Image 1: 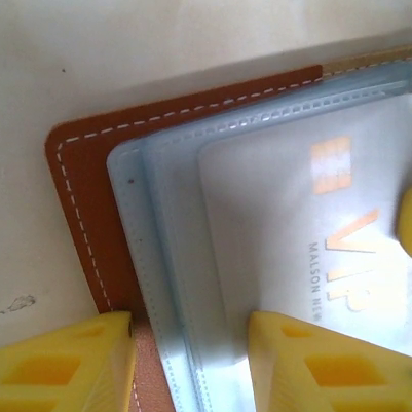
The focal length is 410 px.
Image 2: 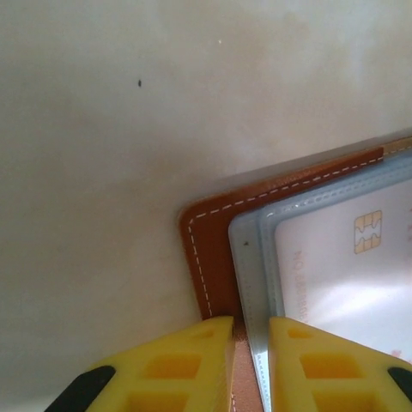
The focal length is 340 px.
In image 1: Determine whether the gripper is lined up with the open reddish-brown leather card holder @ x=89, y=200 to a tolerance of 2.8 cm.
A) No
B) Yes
A
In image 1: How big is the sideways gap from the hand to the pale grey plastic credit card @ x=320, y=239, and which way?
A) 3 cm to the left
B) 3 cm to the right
B
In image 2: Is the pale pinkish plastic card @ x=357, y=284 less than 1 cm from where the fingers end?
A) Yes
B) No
B
